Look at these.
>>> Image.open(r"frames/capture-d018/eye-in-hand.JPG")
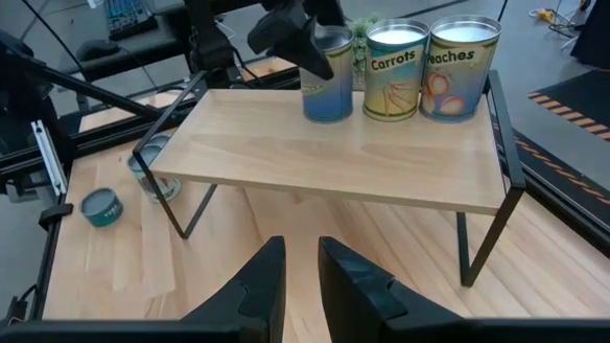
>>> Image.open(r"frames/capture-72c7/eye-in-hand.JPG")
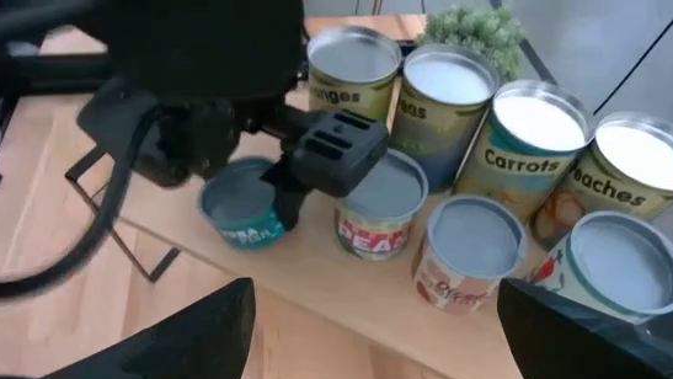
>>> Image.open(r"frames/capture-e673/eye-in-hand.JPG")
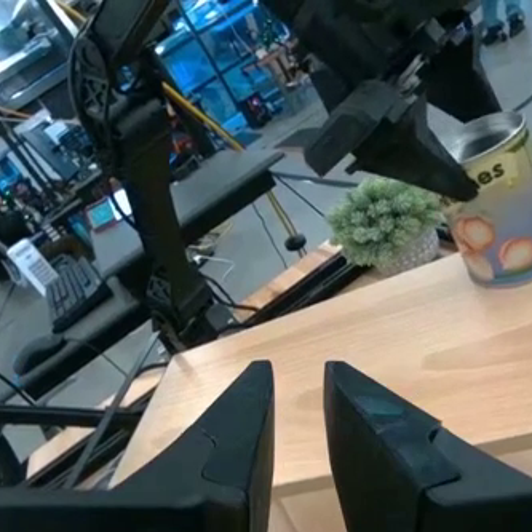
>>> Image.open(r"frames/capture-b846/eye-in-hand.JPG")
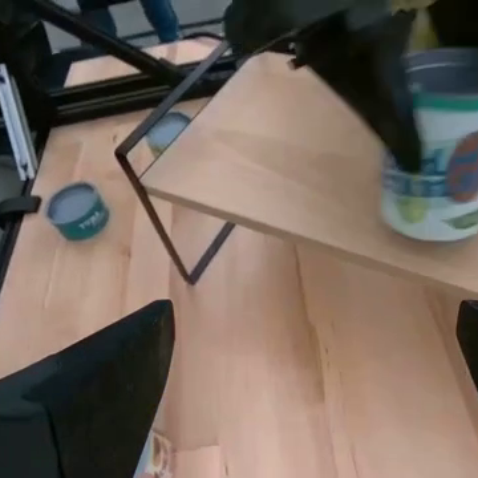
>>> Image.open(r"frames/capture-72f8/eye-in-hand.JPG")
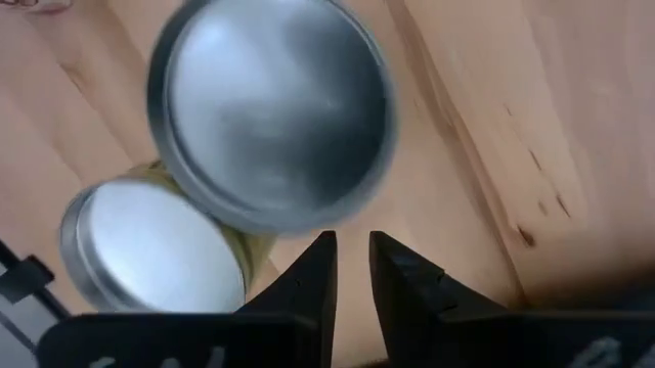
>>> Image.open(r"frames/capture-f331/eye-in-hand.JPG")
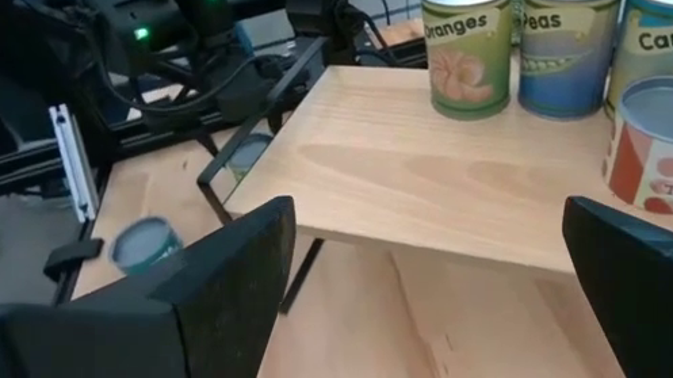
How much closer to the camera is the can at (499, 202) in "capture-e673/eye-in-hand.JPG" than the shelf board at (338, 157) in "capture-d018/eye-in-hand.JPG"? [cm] 7.1 cm.
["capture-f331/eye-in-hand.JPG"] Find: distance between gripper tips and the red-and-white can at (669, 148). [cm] About 18.0 cm.
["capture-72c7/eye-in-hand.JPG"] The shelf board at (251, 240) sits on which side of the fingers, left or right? Left.
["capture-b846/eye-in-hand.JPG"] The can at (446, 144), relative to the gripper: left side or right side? Right.
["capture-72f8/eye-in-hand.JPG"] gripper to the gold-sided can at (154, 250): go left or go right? Left.
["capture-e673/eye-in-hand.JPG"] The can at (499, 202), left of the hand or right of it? Right.
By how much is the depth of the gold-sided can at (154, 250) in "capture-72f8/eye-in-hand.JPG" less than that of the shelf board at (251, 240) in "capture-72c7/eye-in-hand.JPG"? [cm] 17.1 cm.
